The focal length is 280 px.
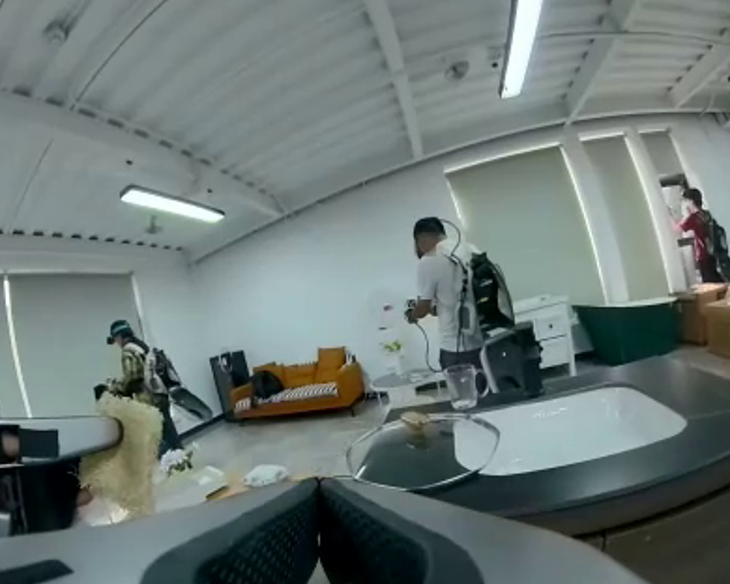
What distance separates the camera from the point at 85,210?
7.010 feet

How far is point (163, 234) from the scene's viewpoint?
3.393 m

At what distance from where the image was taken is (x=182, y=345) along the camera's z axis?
3612 mm

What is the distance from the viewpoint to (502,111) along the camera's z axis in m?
2.901

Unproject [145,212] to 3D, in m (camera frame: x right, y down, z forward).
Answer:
(-2.503, -1.038, 2.732)

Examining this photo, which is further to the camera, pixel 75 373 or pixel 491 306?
pixel 75 373

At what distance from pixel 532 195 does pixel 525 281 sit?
1016 millimetres

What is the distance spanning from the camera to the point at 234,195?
2861 millimetres

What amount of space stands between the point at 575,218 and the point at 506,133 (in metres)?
1.234

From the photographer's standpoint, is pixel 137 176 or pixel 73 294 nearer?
pixel 137 176

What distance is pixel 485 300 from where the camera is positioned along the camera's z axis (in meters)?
1.437

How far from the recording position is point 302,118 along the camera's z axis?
7.737ft

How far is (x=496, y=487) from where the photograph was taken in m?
0.344

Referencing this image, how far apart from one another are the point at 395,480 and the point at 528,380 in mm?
449

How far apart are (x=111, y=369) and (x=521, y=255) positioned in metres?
5.175

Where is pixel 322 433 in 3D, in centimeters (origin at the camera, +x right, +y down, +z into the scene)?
(-40.2, 141.6, 258.3)

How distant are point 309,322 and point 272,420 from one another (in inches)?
55.05

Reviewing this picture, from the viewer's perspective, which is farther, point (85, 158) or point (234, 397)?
point (234, 397)

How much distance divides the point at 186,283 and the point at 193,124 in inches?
113.42

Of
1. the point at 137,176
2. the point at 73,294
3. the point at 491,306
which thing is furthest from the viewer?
the point at 73,294

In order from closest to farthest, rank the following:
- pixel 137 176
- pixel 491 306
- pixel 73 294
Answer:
pixel 491 306 < pixel 137 176 < pixel 73 294

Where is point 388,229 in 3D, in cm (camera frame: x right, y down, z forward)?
(28.7, -76.0, 347.9)

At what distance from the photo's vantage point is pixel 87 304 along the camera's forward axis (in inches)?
101.99
